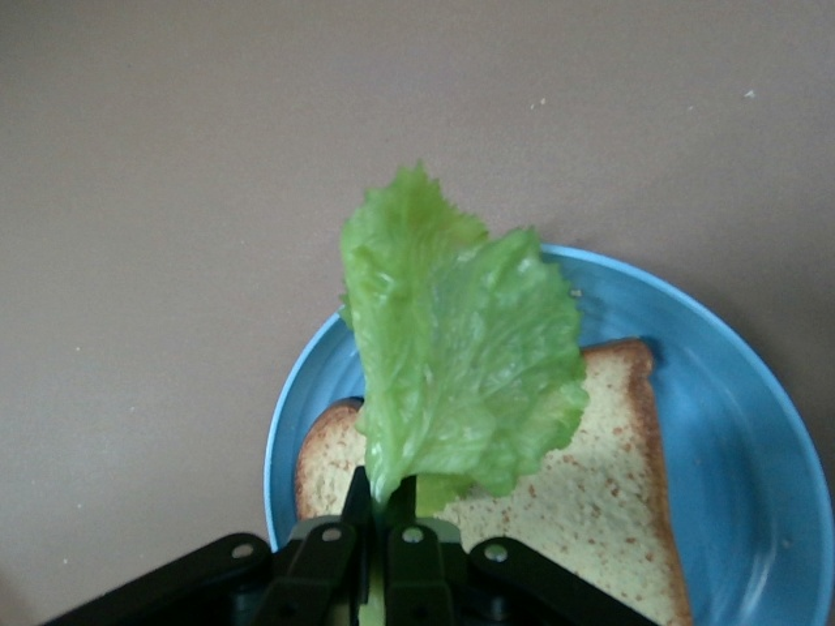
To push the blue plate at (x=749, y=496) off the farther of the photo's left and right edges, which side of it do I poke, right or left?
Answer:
right
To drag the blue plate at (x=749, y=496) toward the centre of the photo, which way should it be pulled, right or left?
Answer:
left
